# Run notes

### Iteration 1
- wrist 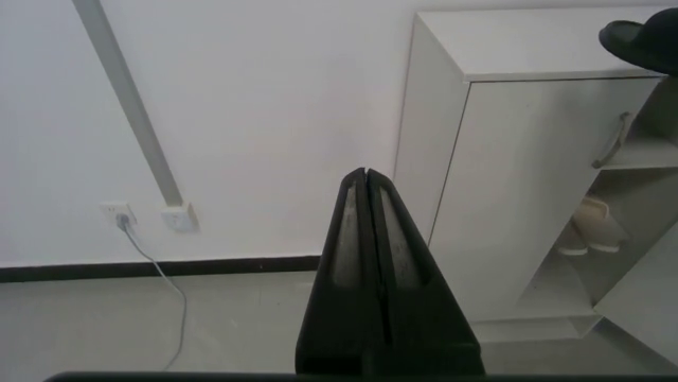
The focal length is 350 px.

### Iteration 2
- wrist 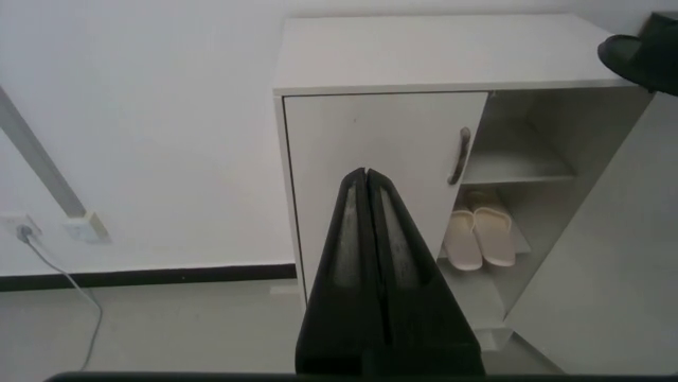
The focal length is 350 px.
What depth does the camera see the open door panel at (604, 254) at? 56.3 centimeters
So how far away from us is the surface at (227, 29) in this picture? 58.7 centimeters
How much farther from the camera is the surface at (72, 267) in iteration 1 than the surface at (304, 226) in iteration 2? 52.2 centimeters
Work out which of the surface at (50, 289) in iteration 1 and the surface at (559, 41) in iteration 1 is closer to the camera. the surface at (559, 41) in iteration 1
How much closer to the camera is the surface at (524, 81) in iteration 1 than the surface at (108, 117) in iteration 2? 28.4 centimeters
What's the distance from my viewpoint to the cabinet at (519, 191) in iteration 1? 51.7 centimeters
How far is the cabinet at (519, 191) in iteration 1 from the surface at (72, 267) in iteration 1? 118.9 centimeters
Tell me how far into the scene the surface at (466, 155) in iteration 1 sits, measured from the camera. 45.8 centimeters
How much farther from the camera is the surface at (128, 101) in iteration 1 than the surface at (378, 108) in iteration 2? 27.6 centimeters
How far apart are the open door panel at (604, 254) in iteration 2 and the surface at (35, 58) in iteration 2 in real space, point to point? 101.4 centimeters
